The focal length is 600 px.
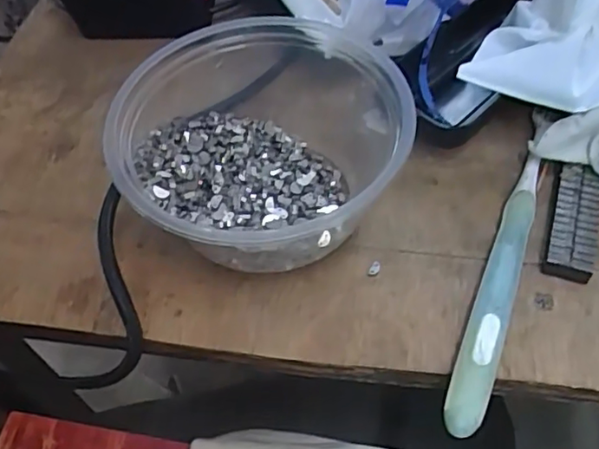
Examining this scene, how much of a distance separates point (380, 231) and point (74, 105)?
0.579 feet

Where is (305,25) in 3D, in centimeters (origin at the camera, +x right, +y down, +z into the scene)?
(0.3, -8.2, 24.9)

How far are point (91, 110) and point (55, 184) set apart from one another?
5.1cm

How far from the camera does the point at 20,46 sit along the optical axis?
0.352m

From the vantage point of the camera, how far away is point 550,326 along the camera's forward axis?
231mm

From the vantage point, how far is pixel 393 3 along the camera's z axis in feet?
0.903

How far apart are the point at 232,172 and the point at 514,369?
13.4 cm

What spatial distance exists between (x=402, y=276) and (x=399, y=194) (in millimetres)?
43

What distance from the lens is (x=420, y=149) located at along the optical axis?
28.3 cm

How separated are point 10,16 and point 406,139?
41.0 centimetres

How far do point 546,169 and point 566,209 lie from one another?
0.084 ft

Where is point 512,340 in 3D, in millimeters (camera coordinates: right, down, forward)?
(82, 44, 230)

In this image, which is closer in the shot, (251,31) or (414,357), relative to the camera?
(414,357)

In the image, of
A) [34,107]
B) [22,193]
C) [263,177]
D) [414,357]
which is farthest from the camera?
[34,107]

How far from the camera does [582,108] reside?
0.254 meters

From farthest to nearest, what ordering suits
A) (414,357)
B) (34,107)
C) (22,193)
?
(34,107) > (22,193) > (414,357)

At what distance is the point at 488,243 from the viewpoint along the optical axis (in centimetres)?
25.2

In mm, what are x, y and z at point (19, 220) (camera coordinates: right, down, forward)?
(-128, -2, 277)

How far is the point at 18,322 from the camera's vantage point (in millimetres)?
246

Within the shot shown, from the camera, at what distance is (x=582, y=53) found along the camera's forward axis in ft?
0.839

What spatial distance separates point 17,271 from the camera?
10.31 inches

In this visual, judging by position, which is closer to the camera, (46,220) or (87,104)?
(46,220)

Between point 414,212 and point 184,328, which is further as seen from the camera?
point 414,212
